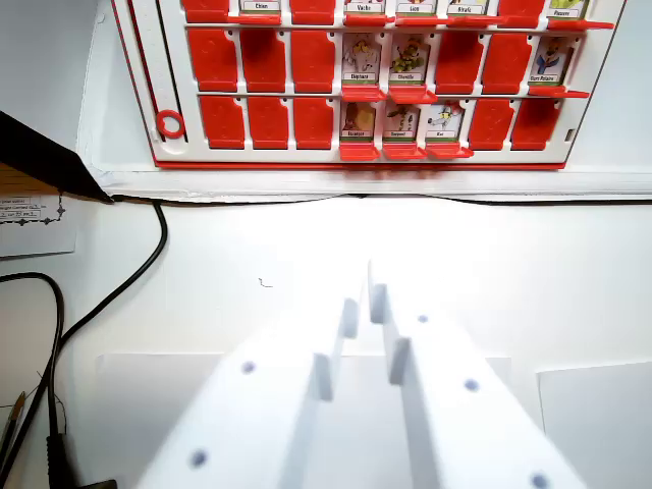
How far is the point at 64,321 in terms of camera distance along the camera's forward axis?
25.2 centimetres

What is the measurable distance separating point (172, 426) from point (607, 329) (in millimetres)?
316

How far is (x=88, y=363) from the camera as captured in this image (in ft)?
0.803

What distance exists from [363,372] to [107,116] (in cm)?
27.4

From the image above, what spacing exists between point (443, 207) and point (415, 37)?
0.124 m

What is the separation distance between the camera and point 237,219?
0.275m

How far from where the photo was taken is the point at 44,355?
0.805 feet

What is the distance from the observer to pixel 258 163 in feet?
0.872

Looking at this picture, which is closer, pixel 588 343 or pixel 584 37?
pixel 584 37

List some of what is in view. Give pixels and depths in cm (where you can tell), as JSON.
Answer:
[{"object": "card", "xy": [360, 61], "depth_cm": 23.4}, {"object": "printed paper", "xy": [36, 220], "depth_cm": 26.8}, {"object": "black cable", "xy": [157, 255]}, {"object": "red flap board", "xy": [163, 72], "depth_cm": 22.8}]

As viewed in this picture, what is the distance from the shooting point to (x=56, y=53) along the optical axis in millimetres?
247

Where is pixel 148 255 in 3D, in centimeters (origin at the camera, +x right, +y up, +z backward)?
(-13.4, -1.8, -26.6)

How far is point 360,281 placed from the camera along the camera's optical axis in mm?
264

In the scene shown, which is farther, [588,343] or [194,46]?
[588,343]

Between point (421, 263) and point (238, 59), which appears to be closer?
point (238, 59)

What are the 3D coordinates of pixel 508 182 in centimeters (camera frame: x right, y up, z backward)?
(14.1, 3.8, -27.5)

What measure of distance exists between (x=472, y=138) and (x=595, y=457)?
0.237m

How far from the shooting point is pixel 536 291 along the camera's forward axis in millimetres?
266
